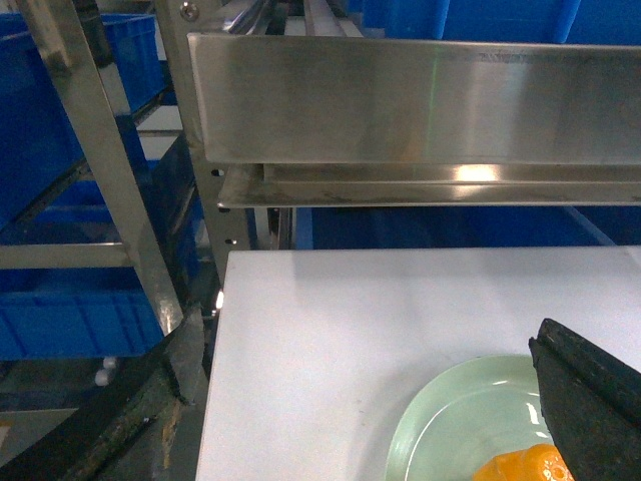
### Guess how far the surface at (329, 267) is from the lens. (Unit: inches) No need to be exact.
13 inches

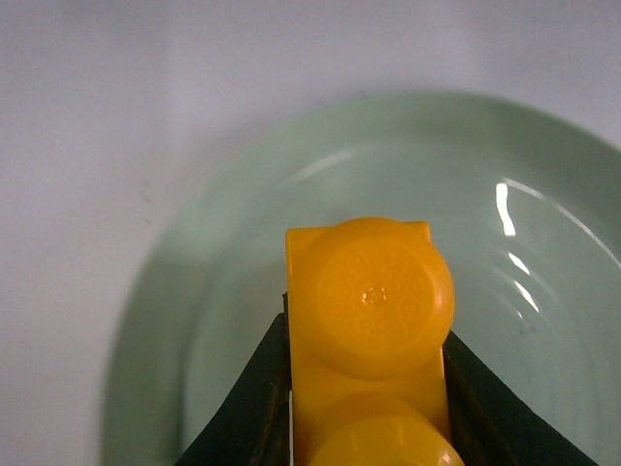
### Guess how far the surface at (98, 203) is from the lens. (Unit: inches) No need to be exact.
6 inches

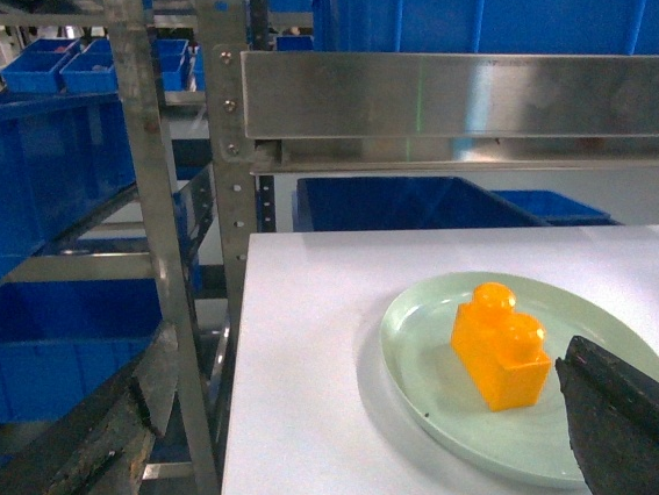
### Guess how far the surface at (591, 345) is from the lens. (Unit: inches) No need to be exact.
4 inches

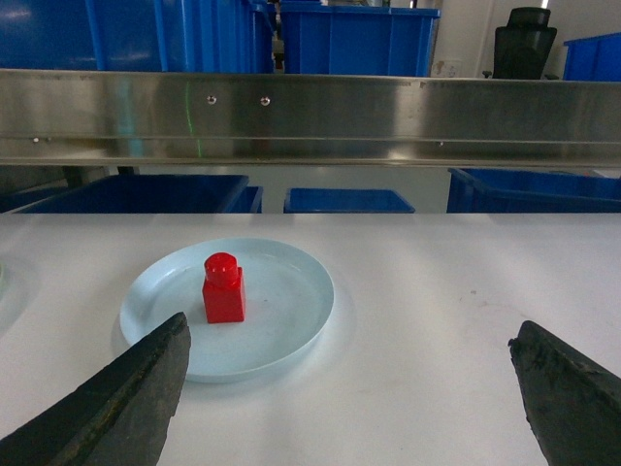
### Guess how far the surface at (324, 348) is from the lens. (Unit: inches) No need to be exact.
13 inches

